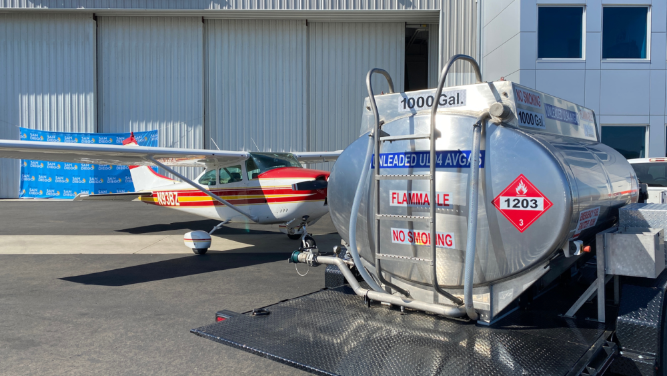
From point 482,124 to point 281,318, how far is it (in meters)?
1.86

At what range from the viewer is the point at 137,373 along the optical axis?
149 inches

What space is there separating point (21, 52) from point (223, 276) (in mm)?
19434

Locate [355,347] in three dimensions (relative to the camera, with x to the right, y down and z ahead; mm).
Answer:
(132, 941, 2766)

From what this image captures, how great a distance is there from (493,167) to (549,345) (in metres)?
1.07

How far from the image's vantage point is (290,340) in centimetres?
290

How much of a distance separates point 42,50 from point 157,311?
20.0 meters

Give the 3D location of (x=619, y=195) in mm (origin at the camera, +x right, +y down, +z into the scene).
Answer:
(2293, 59, 3760)

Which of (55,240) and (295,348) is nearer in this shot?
(295,348)

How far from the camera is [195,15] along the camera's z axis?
1958cm

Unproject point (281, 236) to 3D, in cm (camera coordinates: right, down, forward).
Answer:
(-131, 120, 1170)

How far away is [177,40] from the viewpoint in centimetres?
2020

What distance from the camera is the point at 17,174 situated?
20906 mm

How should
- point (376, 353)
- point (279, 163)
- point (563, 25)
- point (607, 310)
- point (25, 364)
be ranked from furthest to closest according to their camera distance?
point (563, 25), point (279, 163), point (25, 364), point (607, 310), point (376, 353)

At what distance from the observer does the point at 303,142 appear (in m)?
20.4

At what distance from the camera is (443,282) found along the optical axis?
3.10 meters

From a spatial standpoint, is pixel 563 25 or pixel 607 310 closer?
pixel 607 310

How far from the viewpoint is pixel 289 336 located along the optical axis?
297 cm

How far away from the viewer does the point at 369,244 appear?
339cm

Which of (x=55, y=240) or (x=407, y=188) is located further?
(x=55, y=240)

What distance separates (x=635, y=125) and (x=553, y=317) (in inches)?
557

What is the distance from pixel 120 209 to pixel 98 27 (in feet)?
27.7

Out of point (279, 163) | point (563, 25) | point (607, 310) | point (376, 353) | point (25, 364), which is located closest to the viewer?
point (376, 353)
